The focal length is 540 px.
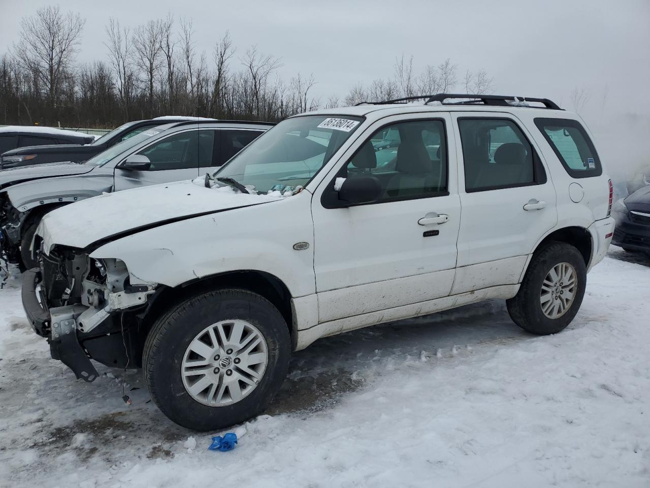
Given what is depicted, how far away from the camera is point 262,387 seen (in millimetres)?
3336

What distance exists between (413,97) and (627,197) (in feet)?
18.8

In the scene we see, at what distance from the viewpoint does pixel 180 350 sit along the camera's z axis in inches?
119

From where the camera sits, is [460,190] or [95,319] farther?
[460,190]

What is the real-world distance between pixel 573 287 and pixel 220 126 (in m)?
4.94

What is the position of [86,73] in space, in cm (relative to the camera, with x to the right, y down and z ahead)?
(-1602, -1139, 3606)

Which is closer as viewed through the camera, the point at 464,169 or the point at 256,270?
the point at 256,270

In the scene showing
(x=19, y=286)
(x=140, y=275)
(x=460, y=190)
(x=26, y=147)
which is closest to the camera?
(x=140, y=275)

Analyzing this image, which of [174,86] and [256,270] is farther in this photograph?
[174,86]

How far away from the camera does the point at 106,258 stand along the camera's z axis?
9.72 ft

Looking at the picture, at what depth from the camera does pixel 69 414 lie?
3469 mm

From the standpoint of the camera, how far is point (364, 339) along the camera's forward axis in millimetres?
4730

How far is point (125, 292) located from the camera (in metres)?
2.94

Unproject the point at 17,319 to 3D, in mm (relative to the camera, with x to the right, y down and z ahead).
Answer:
(-2882, 711, 5039)

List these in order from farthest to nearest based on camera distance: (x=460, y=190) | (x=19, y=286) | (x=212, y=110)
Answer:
(x=212, y=110)
(x=19, y=286)
(x=460, y=190)

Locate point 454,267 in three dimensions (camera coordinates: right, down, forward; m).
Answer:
(0.97, 0.17, 4.04)

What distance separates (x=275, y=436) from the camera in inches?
126

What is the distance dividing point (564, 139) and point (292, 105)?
26466 mm

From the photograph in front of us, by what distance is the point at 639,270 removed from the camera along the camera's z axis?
24.4 ft

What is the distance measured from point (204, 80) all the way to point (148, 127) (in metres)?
21.9

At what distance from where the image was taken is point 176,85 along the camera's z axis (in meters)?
31.0

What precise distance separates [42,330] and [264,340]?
1.32m

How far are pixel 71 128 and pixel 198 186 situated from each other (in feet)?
94.9
